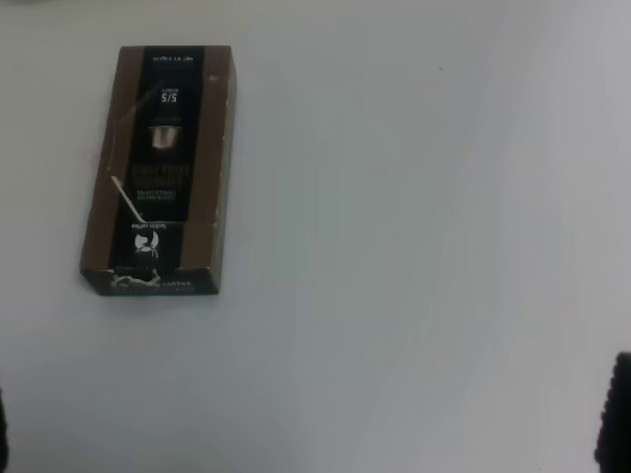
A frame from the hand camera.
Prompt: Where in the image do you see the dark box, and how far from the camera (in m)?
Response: (159,170), 0.388 m

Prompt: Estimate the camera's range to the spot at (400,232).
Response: Looks like 0.409 m.

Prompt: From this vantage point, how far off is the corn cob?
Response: This image doesn't seem to have a corn cob in it.

